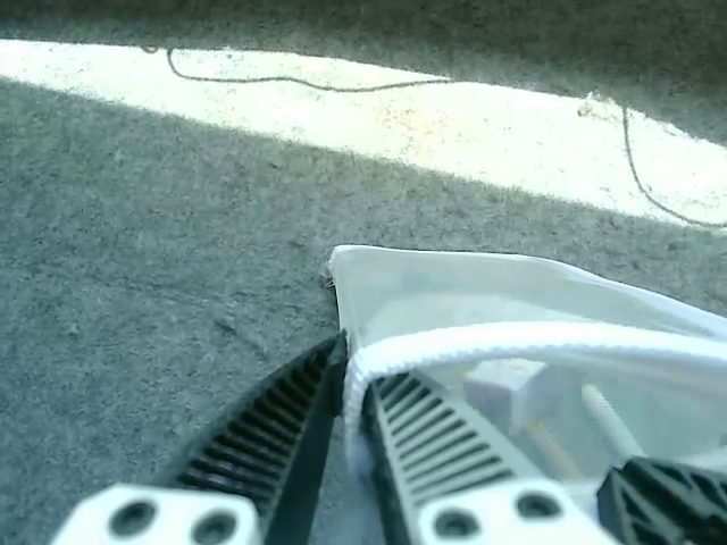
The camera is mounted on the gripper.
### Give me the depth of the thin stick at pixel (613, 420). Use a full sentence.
The range from the camera to the thin stick at pixel (613, 420) is 277 millimeters.

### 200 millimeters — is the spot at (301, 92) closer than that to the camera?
no

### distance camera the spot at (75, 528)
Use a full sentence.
From where the picture was taken, the spot at (75, 528) is about 68 millimeters away.

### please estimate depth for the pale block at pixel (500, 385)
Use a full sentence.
In camera coordinates, the pale block at pixel (500, 385) has a depth of 277 millimeters.

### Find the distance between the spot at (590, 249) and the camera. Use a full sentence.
The camera depth at the spot at (590, 249) is 316 millimeters.

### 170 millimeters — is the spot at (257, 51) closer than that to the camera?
no

